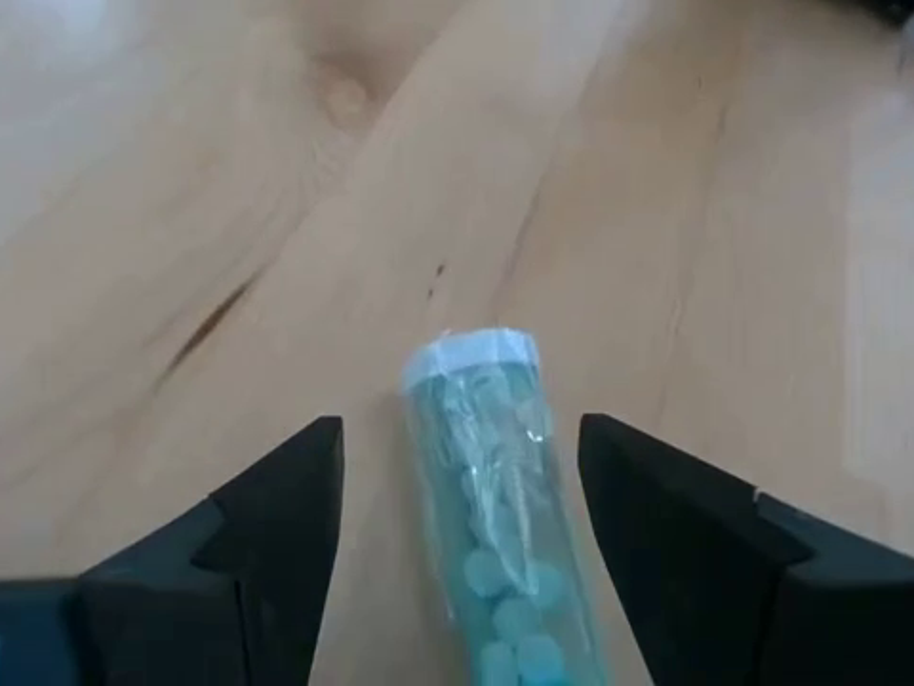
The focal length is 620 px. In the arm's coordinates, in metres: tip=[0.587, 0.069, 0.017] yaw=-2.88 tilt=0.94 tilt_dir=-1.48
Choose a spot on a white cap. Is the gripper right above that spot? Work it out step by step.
White cap: pixel (471, 357)
Going straight down, the gripper lands at: (470, 452)
Error right in the picture ≈ -0.001 m
Error up in the picture ≈ 0.017 m
Picture right, in the arm's axes = (cos(yaw), sin(yaw)) = (cos(-2.88), sin(-2.88)) = (-0.966, -0.259)
Picture up, in the arm's axes = (-sin(yaw), cos(yaw)) = (0.259, -0.966)
Move = error right × picture right + error up × picture up = -0.001 × (-0.966, -0.259) + 0.017 × (0.259, -0.966) = (0.005, -0.016) m
Goal = tip + move = (0.587, 0.069) + (0.005, -0.016) = (0.592, 0.053) m
Distance to move = √(0.005² + (-0.016)²) = 0.017 m
Lined up (within 0.02 m)? 0.017 < 0.02, so yes
